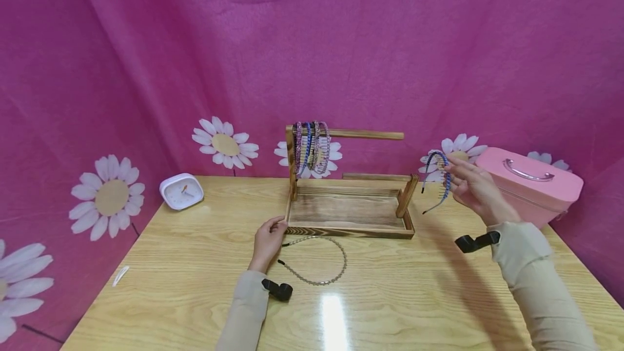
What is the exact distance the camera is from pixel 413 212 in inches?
25.24

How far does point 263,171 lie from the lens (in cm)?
72.7

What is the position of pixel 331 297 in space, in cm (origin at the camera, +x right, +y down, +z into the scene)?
(4.5, 26.1, 47.1)

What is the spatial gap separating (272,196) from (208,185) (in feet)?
0.641

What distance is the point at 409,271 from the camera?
50.8 cm

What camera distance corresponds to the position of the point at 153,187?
0.613m

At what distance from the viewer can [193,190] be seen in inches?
25.05

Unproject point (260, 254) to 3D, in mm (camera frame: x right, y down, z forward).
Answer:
(-93, 171, 474)

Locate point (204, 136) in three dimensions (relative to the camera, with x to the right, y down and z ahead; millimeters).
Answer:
(-274, -116, 647)

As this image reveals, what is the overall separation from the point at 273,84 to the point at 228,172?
0.340 metres

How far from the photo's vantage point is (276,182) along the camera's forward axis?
73.7 cm

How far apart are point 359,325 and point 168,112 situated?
0.658m

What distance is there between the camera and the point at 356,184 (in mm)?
706

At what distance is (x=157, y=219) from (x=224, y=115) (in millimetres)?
341

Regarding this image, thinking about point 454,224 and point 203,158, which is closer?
point 454,224

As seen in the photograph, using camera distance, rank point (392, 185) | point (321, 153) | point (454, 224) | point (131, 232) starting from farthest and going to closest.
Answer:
point (392, 185) → point (454, 224) → point (131, 232) → point (321, 153)

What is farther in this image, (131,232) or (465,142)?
(465,142)

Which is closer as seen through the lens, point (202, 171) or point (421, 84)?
point (421, 84)

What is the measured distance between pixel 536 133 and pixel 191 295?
0.873 m

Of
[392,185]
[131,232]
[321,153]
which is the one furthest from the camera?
[392,185]

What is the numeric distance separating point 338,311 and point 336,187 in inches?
13.08

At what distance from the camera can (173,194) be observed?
616 mm

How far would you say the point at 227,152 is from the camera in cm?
67.7
